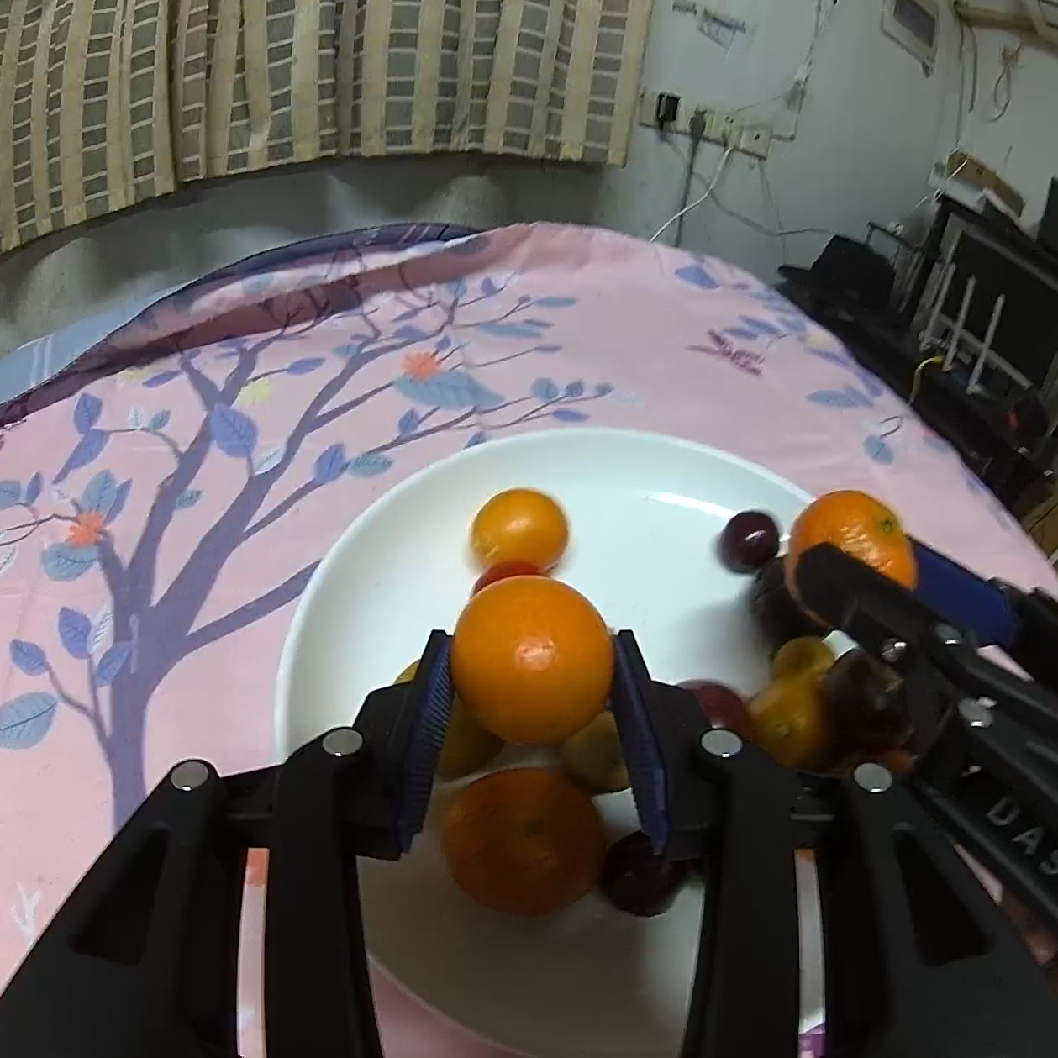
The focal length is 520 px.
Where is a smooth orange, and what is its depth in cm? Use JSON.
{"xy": [531, 670], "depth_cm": 9.9}
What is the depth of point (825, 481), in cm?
29.0
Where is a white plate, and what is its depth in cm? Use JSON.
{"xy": [336, 605], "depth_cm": 16.6}
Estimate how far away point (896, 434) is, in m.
0.334
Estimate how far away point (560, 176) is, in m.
0.836
